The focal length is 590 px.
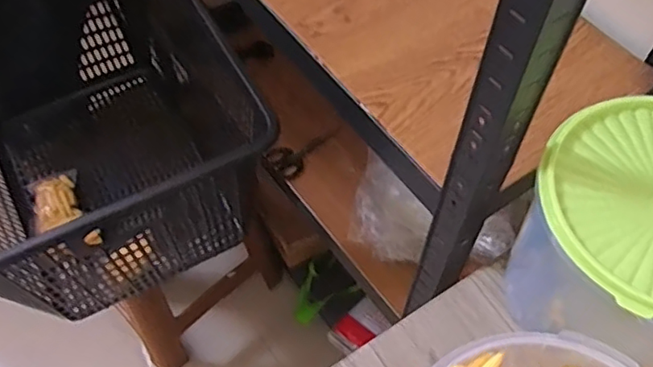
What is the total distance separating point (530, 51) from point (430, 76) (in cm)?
28.2

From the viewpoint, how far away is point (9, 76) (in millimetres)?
1316

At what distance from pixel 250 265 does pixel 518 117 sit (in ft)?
3.29

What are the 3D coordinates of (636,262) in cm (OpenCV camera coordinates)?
(23.8, 6.2, 44.4)

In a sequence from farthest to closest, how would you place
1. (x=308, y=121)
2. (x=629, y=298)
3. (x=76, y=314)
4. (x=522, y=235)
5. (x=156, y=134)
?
(x=156, y=134)
(x=308, y=121)
(x=76, y=314)
(x=522, y=235)
(x=629, y=298)

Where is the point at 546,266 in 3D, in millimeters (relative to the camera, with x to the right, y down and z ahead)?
(230, 88, 607)

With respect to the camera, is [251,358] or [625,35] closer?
[625,35]

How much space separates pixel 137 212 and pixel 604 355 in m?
0.52

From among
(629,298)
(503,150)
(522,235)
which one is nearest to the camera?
(629,298)

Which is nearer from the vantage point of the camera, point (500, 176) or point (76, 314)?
point (500, 176)

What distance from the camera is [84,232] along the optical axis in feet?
2.16

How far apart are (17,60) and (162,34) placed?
1.164 feet

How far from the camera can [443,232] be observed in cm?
64.0

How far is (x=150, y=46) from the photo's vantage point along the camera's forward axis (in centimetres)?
120.8

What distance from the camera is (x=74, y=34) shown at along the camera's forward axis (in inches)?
53.22

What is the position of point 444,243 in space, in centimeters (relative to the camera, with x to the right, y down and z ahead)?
(13.2, 6.8, 65.2)

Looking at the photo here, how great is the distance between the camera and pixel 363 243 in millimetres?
941

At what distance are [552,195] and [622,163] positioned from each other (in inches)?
3.30

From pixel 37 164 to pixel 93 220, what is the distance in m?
0.55

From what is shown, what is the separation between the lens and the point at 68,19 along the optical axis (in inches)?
52.42

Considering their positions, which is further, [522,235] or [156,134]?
[156,134]

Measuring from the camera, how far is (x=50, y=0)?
1268 mm

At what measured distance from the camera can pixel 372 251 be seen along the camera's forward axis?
0.95 m
